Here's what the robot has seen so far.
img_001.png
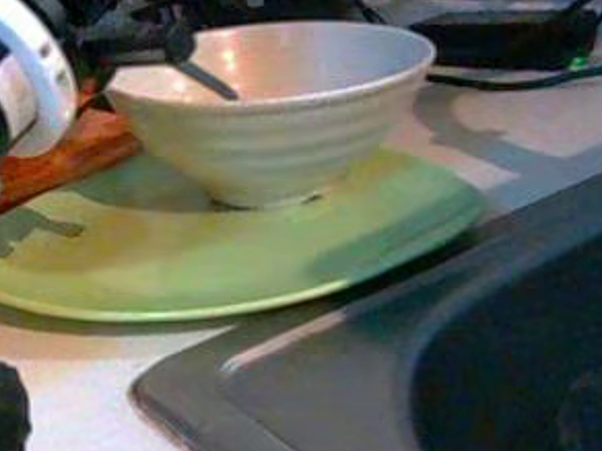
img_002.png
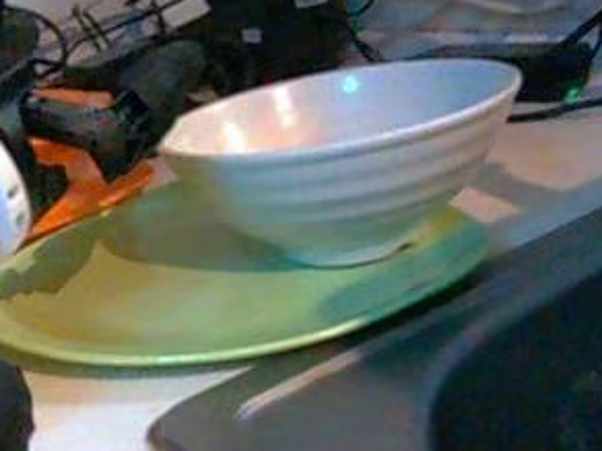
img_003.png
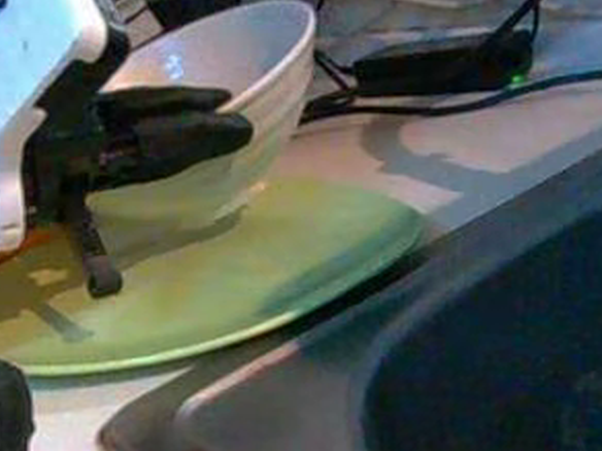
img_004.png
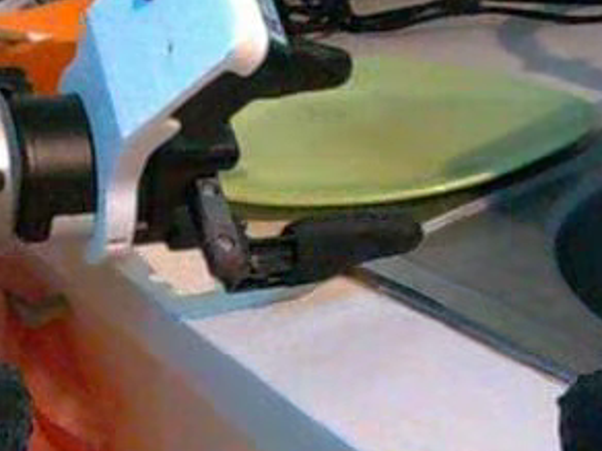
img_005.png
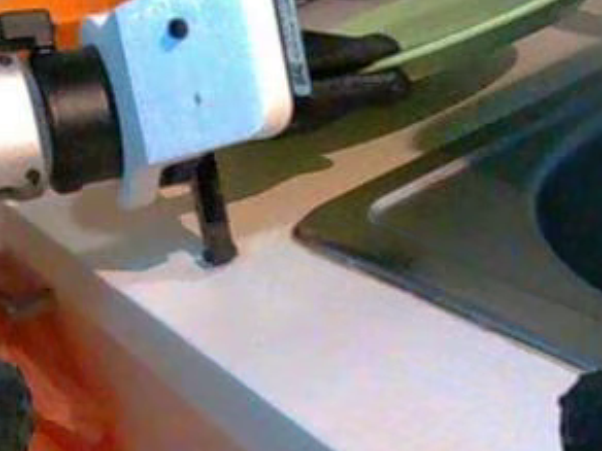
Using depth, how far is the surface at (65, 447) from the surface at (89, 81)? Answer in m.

0.298 m

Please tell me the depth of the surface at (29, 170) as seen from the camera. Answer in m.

0.267 m

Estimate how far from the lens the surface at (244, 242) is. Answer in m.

0.341 m

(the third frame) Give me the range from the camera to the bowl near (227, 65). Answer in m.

0.463 m

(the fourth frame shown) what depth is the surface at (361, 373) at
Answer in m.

0.277 m

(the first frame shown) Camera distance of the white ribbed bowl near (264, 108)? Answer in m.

0.347 m

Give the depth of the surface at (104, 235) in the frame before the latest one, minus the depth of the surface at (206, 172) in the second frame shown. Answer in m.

-0.072 m

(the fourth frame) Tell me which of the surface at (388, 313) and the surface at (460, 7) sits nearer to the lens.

the surface at (388, 313)

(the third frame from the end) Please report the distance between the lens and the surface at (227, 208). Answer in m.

0.396 m

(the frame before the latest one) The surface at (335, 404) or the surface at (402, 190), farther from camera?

the surface at (402, 190)

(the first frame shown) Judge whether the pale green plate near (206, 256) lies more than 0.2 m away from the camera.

yes

